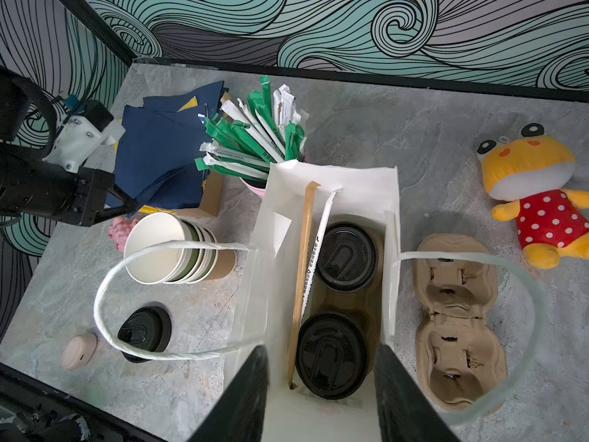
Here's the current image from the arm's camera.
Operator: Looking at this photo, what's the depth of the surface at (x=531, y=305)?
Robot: about 34.9 centimeters
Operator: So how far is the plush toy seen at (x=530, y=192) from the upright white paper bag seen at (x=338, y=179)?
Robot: about 33.3 centimeters
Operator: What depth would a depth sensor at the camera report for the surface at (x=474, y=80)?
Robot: about 47.4 centimeters
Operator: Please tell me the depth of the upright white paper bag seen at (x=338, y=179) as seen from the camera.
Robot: about 21.9 centimeters
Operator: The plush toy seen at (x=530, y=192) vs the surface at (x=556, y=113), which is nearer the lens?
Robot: the plush toy seen at (x=530, y=192)
